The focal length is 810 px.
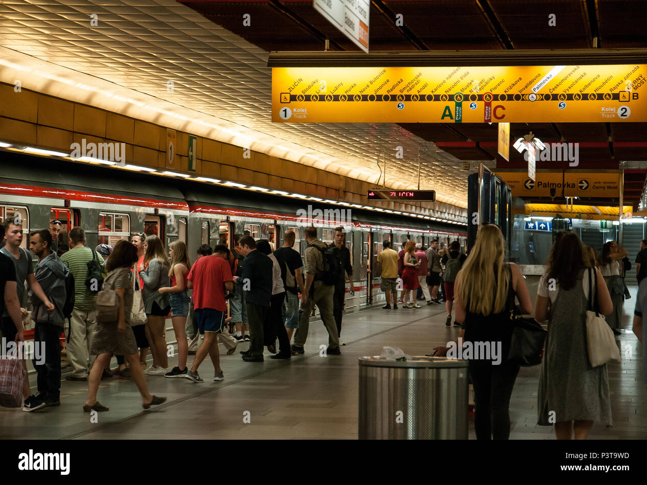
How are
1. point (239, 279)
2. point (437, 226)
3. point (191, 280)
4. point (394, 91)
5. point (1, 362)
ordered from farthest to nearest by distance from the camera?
point (437, 226) → point (239, 279) → point (191, 280) → point (394, 91) → point (1, 362)

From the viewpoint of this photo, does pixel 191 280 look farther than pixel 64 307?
Yes

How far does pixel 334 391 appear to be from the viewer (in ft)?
29.4

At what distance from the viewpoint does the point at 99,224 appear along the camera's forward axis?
37.7 ft

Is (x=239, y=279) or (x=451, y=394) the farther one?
(x=239, y=279)

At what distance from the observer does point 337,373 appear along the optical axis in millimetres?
10227

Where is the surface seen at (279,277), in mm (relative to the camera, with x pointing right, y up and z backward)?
(-634, -509, -11735)

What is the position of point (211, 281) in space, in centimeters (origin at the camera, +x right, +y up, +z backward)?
(-135, -47, -973)

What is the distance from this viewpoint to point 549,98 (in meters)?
7.71

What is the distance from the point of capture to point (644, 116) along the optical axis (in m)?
7.57

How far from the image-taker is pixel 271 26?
710 centimetres

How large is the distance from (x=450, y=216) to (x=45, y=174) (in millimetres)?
27974

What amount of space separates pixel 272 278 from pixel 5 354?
17.0ft

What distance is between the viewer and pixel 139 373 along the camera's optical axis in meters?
7.75

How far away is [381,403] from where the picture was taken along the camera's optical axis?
4.74m

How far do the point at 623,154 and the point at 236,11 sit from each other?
10.6 meters

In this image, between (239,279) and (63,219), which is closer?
(63,219)

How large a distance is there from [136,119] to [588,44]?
22.4ft

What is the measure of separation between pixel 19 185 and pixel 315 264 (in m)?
4.28

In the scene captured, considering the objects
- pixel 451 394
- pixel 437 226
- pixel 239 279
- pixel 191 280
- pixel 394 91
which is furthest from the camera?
pixel 437 226

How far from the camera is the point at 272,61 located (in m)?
7.85

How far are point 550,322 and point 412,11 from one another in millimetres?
2849
